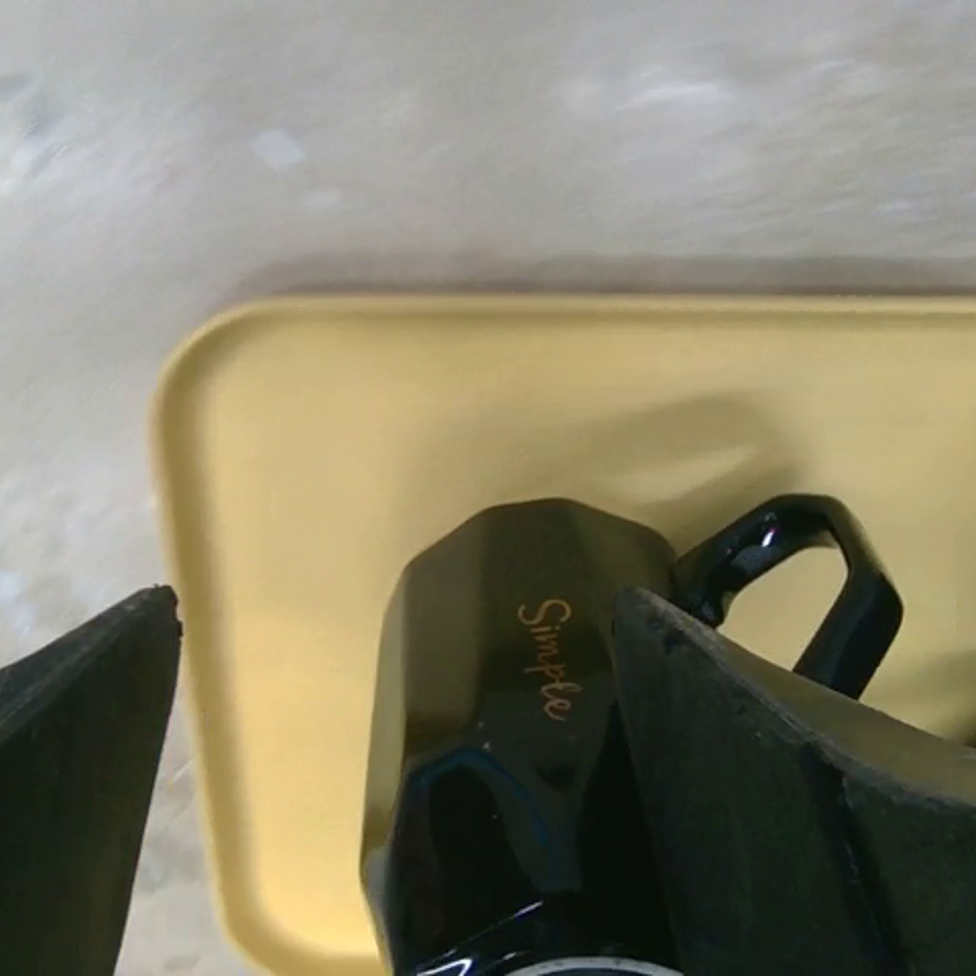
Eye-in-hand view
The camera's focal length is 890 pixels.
The yellow tray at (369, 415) sits 78 millimeters from the gripper's fingertips.
